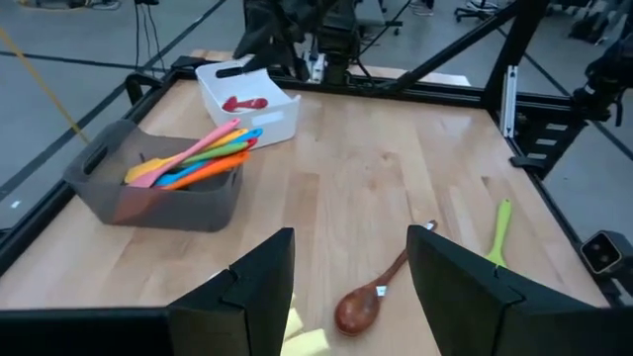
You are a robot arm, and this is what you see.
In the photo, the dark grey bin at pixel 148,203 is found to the left of the gripper.
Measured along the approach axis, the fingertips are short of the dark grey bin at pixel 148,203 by 25 centimeters.
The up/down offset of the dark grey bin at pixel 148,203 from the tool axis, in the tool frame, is 10 centimeters down.
